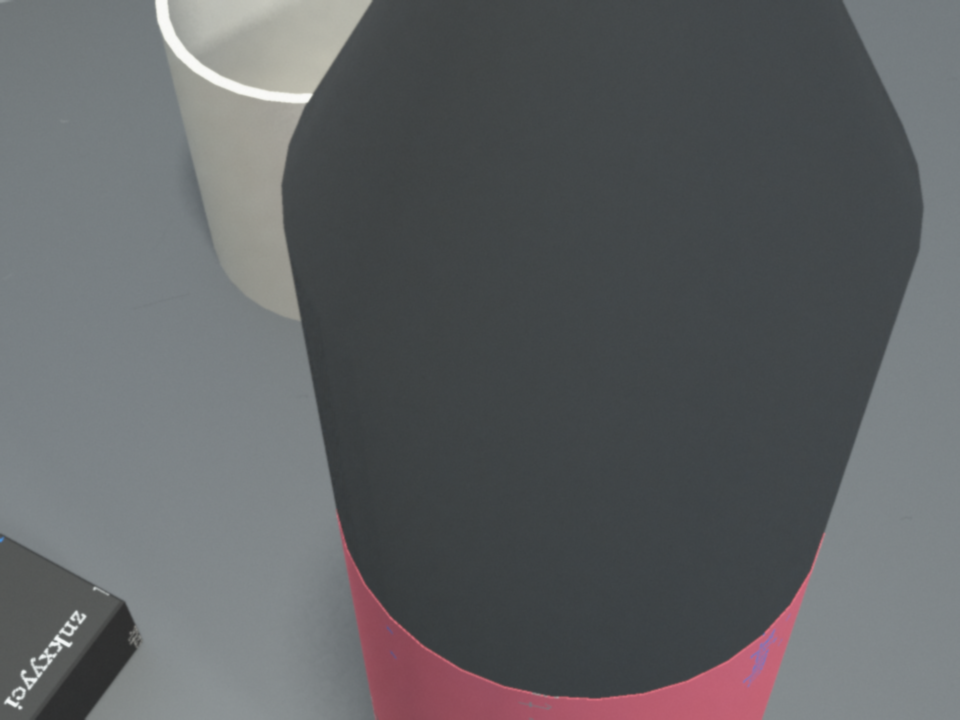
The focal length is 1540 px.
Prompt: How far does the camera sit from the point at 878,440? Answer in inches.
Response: 18.2

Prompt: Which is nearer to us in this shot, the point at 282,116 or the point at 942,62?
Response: point at 282,116

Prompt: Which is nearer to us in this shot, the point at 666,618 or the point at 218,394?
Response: point at 666,618

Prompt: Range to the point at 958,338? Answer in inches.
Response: 19.0

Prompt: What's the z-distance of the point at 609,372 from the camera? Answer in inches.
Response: 7.2

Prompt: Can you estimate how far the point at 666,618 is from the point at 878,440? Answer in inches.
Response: 9.8

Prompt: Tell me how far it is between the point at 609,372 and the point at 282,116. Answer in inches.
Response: 9.8

